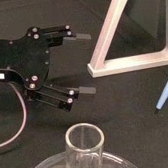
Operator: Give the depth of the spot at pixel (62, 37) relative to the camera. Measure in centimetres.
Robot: Roughly 38.0cm
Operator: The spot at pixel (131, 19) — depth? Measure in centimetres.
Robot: Roughly 68.7cm
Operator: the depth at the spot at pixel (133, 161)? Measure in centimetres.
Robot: Roughly 38.4cm
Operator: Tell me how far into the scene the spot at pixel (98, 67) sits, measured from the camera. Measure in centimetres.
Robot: Roughly 51.1cm
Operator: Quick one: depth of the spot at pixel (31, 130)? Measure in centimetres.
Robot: Roughly 41.0cm
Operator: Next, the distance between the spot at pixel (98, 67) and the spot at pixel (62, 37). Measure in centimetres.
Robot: Roughly 14.3cm
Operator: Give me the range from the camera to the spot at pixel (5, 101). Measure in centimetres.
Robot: Roughly 44.9cm
